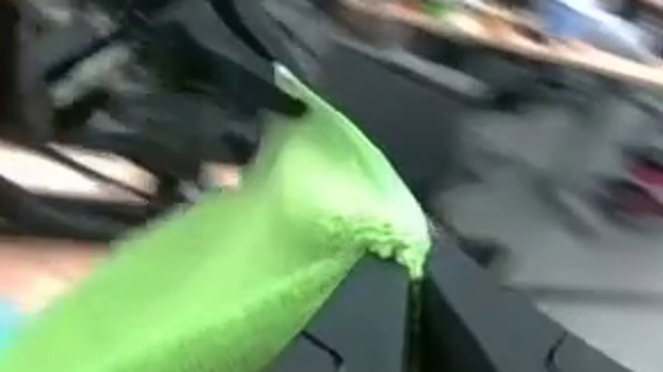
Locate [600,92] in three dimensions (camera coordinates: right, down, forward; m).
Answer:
(1.277, -0.449, 3.491)

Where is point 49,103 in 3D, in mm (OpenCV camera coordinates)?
(-120, -35, 312)

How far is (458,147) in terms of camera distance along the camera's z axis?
7.546 ft

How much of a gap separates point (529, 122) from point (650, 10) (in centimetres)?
79.7

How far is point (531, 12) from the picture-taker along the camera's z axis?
3.09m

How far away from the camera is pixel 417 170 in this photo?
226.1 cm

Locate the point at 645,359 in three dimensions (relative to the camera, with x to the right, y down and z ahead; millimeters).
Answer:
(1082, 595, 2571)

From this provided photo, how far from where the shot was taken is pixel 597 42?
10.146 feet

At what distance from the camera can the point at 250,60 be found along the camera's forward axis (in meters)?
0.34

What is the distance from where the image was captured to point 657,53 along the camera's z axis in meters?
3.52

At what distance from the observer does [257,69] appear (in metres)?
0.34

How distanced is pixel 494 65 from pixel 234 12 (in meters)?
2.92

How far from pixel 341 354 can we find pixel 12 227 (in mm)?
713

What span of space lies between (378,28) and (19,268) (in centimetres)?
198.7

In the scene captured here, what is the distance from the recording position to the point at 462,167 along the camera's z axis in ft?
11.40

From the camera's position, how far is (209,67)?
34.9cm

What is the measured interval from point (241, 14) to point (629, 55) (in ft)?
10.25
